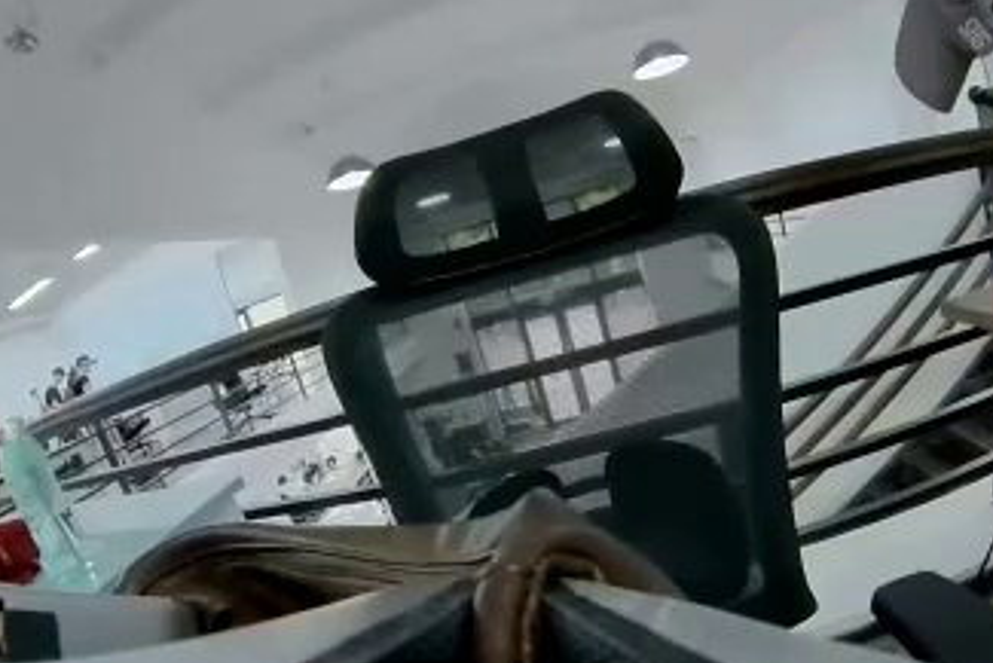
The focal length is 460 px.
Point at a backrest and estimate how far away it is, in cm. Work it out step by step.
Position in the image: (572, 325)
Opposite edges: (342, 397), (777, 350)
Apparent size = sqrt((777 - 342)^2 + (397 - 350)^2) = 438 px
Physical size: about 48.8 cm
Distance from the camera = focal length * physical size / apparent size = 460 * 48.8 / 438 = 51.3 cm
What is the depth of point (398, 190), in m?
0.50
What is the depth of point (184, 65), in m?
3.00
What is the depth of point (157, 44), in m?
2.66
